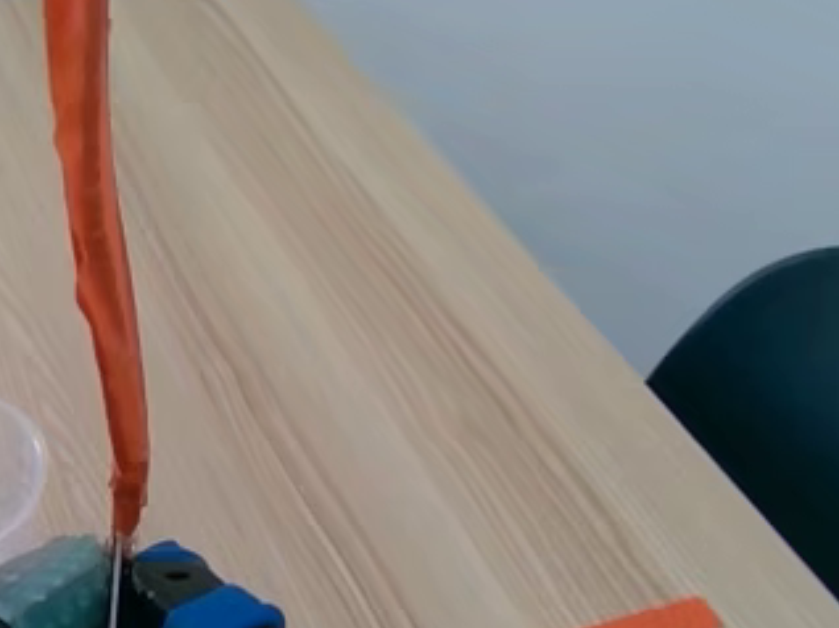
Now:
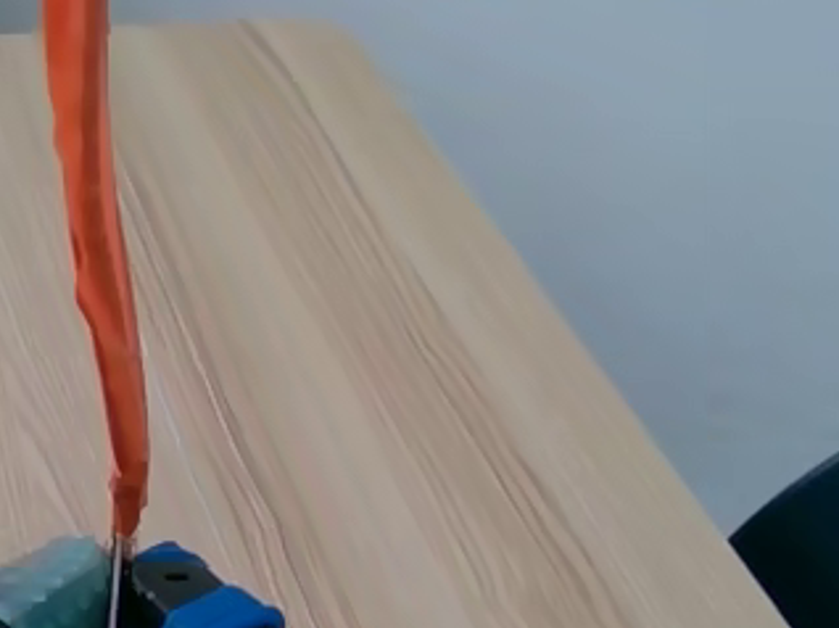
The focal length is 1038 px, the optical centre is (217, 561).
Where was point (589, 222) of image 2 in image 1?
[518, 153]
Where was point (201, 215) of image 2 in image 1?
[153, 132]
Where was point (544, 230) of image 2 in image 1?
[478, 165]
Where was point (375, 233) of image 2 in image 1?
[310, 140]
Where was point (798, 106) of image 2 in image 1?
[696, 26]
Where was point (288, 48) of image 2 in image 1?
out of view
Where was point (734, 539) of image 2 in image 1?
[646, 383]
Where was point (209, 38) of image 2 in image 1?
out of view
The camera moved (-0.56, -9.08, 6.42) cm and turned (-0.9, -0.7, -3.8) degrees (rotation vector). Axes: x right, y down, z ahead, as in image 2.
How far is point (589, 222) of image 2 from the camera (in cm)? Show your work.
In image 1: (518, 153)
Lens distortion: small
With the camera's turn undone = (518, 153) rotated by (0.9, 0.7, 3.8) degrees = (561, 154)
Shift in y = 154 - 222 = -68 px
Pixels from centre = 154 - 561 = -407 px
Depth = (focal length · move down - pixels from centre · move ahead) / shift = (1038 · (-9.08) - (-407) · 6.42) / (-68) = (-9425.04 - (-2612.94)) / (-68) = -6812.1 / (-68) = 100.2 cm
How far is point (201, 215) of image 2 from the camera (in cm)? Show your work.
In image 1: (153, 132)
Lens distortion: small
With the camera's turn undone = (153, 132) rotated by (0.9, 0.7, 3.8) degrees = (195, 110)
Shift in y = 110 - 215 = -105 px
Pixels from centre = 110 - 561 = -451 px
Depth = (focal length · move down - pixels from centre · move ahead) / shift = (1038 · (-9.08) - (-451) · 6.42) / (-105) = (-9425.04 - (-2895.42)) / (-105) = -6529.62 / (-105) = 62.2 cm
